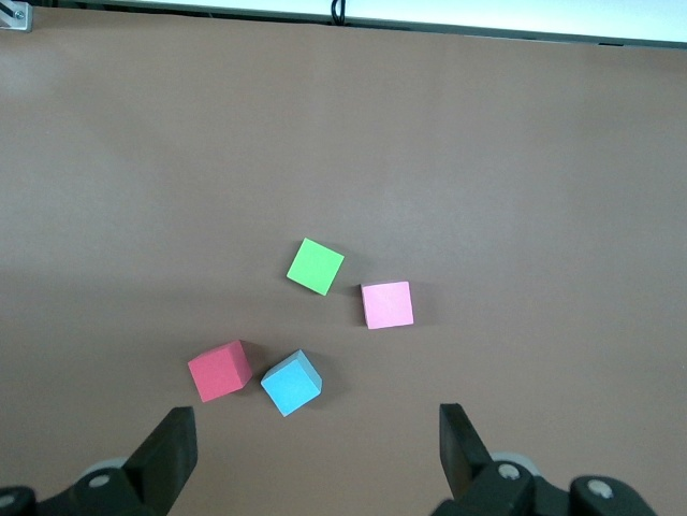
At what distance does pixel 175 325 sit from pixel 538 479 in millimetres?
608

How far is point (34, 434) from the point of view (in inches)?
24.75

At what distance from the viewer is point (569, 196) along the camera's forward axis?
61.9cm

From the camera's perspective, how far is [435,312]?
623 mm

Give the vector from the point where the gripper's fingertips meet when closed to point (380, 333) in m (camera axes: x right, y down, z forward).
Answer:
(0.063, 0.051, 0.461)

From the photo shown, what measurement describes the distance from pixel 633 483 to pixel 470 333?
33.6 centimetres

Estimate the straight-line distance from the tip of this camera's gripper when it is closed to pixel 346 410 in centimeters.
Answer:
49.2

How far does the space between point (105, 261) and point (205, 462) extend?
341 millimetres

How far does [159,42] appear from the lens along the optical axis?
62.1 centimetres

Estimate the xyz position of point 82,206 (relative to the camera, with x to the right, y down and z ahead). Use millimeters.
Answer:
(-400, -80, 625)

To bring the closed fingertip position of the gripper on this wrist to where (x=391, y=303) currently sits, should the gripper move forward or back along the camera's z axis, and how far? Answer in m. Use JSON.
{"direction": "forward", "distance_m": 0.402}

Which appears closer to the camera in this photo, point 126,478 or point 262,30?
point 126,478

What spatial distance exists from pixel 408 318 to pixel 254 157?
32.7 cm

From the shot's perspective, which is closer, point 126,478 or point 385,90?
point 126,478

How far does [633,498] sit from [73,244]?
720mm

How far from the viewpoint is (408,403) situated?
625mm

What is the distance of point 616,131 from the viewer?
24.29 inches

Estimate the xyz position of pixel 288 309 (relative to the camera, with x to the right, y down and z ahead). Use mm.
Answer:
(-87, 74, 626)

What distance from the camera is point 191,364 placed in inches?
22.36

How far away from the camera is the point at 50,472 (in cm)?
62.9

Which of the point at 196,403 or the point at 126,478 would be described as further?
the point at 196,403

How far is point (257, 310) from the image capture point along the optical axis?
626 millimetres

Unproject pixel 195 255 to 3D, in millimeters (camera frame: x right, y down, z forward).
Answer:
(-226, -7, 625)

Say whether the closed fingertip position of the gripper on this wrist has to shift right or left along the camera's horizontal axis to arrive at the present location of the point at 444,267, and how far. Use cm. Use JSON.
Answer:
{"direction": "right", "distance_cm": 15.9}

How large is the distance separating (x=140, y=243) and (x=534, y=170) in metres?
0.603
